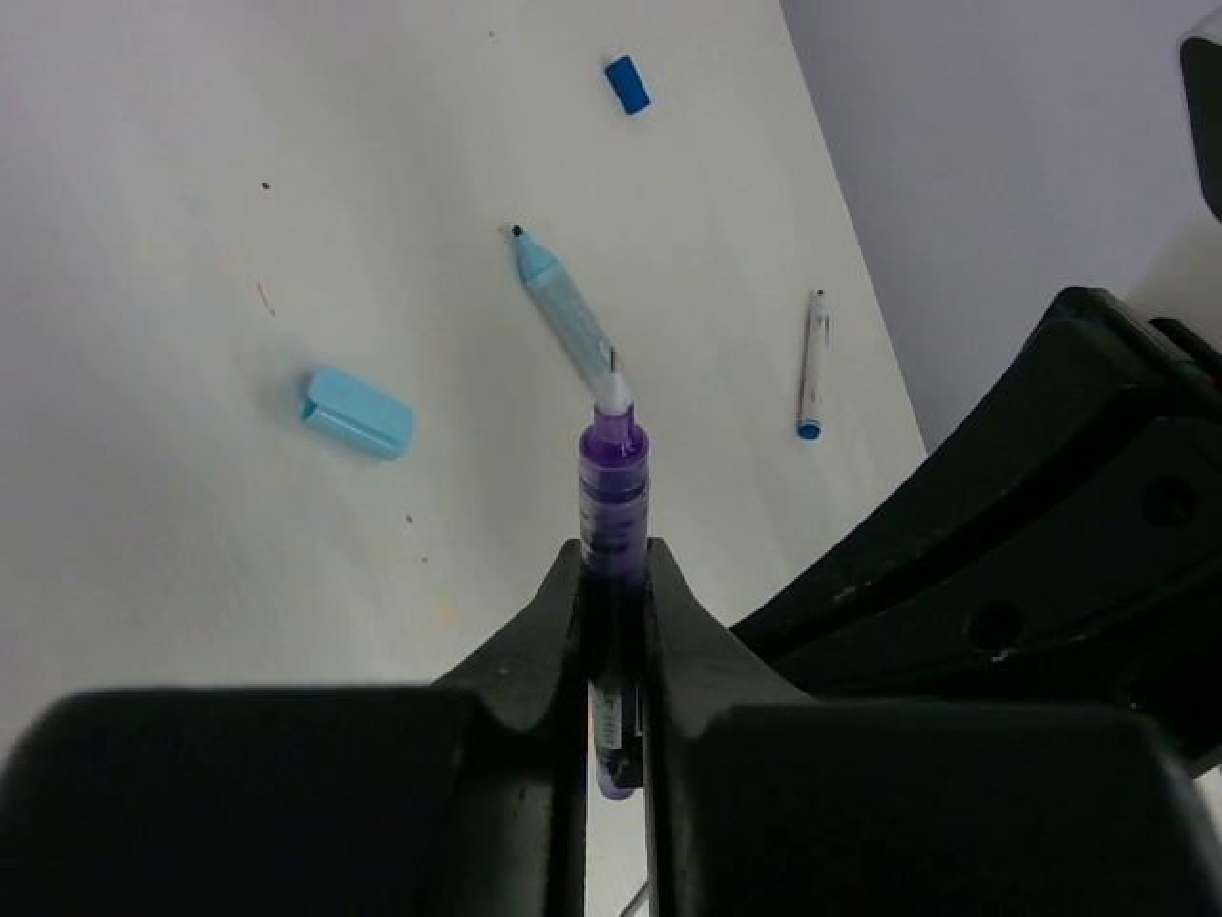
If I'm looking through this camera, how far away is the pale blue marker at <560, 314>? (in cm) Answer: 37.4 centimeters.
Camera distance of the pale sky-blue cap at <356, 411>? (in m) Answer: 0.273 meters.
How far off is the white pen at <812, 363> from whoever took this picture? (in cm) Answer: 57.2 centimeters.
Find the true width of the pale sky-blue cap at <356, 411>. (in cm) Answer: 2.3 centimeters.
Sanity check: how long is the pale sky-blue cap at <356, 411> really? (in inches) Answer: 1.8 inches.
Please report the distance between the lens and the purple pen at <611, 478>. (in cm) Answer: 10.1 centimeters.
